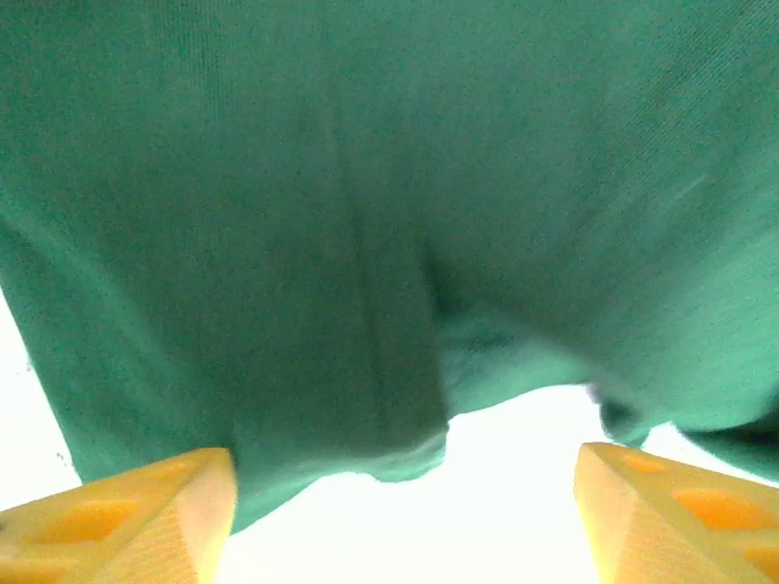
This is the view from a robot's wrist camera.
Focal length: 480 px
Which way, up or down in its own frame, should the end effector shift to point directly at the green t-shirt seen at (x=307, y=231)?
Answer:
Up.
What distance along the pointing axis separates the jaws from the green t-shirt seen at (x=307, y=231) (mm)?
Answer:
Approx. 22 mm.
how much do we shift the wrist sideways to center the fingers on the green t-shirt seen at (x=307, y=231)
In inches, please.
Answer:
Left: 0.8 in.
